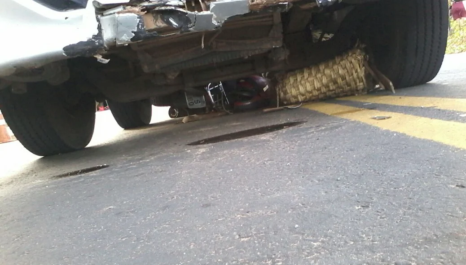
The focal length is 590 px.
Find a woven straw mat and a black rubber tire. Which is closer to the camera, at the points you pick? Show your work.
Woven straw mat: at (325, 79), depth ~ 334.4 cm
Black rubber tire: at (131, 113), depth ~ 465.5 cm
Compare the depths: 334.4 < 465.5
Closer to the camera: woven straw mat
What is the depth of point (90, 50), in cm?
236.2
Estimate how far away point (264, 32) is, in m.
2.962
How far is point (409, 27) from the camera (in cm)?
304.0
